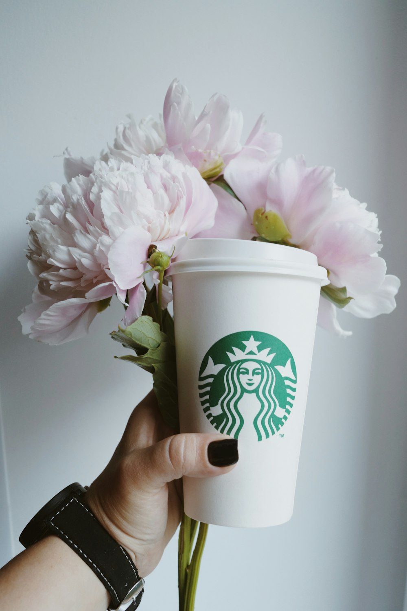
the peony flower near (x=108, y=238) distance from lens	31 cm
spatial distance the green leaf near (x=154, y=360) to the peony flower near (x=108, y=238)	8 cm
nearest to cam (pixel (x=248, y=33)|the green leaf near (x=154, y=360))	The green leaf near (x=154, y=360)
the starbucks cup near (x=246, y=370) camera depth	33 cm
est. distance the starbucks cup near (x=246, y=370) to the white plastic lid near (x=246, y=258)	6 cm
more distant: pixel (x=57, y=152) or pixel (x=180, y=117)	Pixel (x=57, y=152)
the white plastic lid distance to camera	32 cm
pixel (x=22, y=503) distance to camera	50 cm
